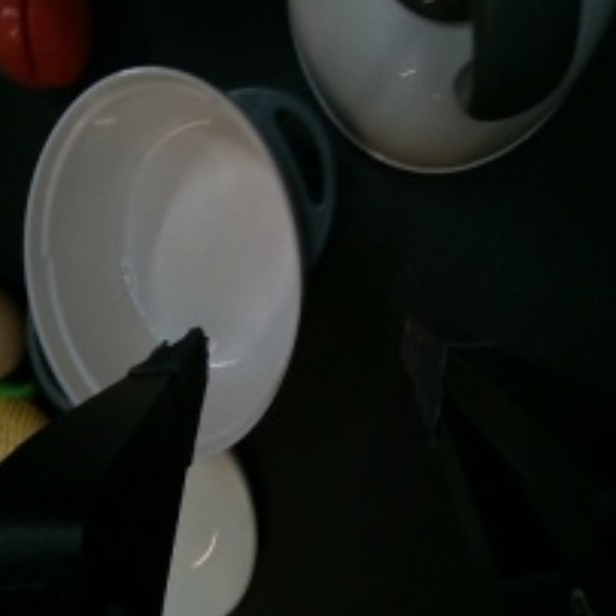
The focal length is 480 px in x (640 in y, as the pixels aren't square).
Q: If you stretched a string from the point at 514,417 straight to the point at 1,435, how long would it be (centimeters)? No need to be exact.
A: It's about 26 centimeters.
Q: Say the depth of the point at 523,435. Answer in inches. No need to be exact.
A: 4 inches.
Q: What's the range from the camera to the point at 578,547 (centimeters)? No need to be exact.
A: It's 8 centimeters away.
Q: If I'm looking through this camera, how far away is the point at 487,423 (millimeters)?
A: Close to 102 millimeters.
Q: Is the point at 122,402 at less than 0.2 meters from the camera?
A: Yes.
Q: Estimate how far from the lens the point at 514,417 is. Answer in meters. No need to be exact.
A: Roughly 0.09 meters from the viewpoint.
